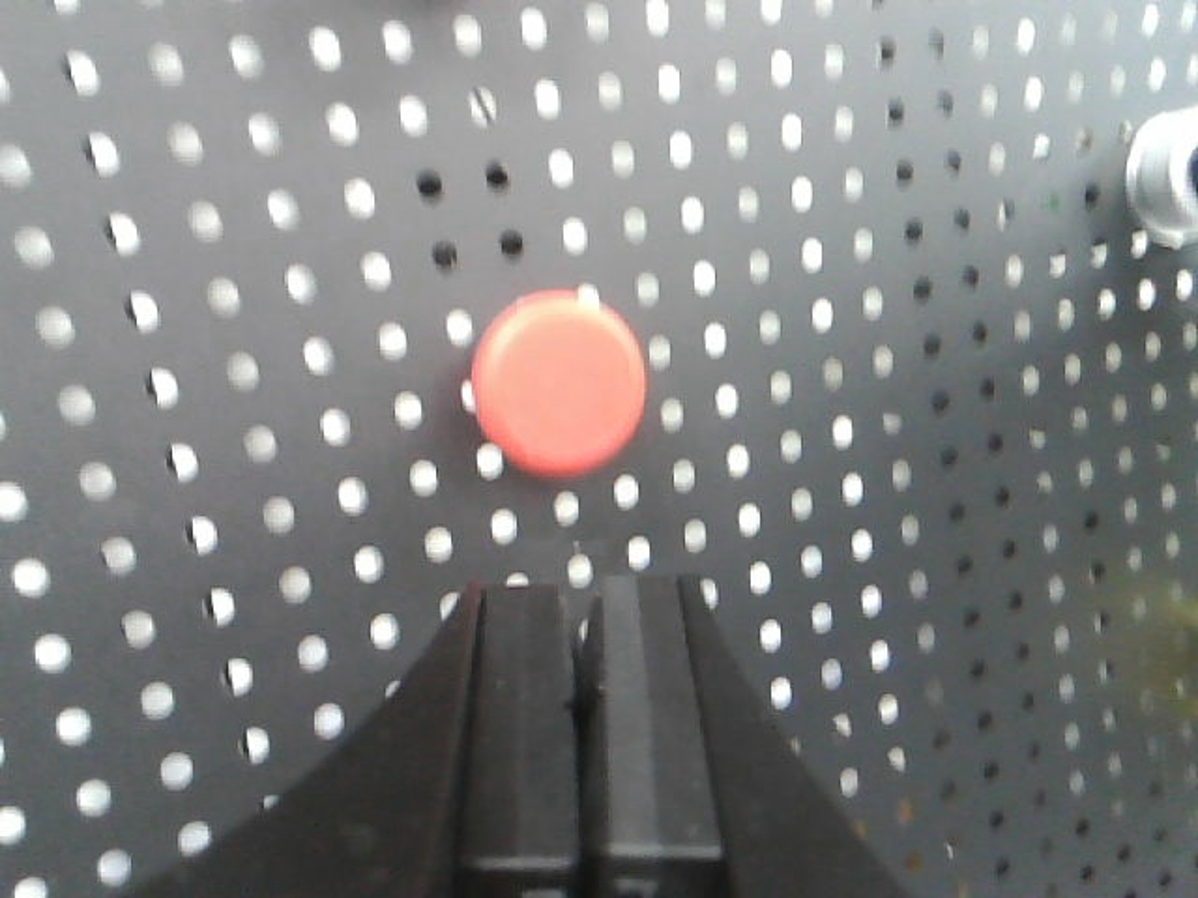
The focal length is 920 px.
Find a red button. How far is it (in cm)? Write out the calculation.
Position in the image: (558, 365)
Edge pixels: (558, 290), (558, 476)
Size in pixels = 476 - 290 = 186 px
Actual size: about 4.1 cm
Depth = focal length * actual size / size in pixels = 920 * 4.1 / 186 = 20.3 cm
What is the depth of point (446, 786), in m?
0.071
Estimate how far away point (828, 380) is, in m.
0.250
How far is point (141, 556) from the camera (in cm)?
19.5
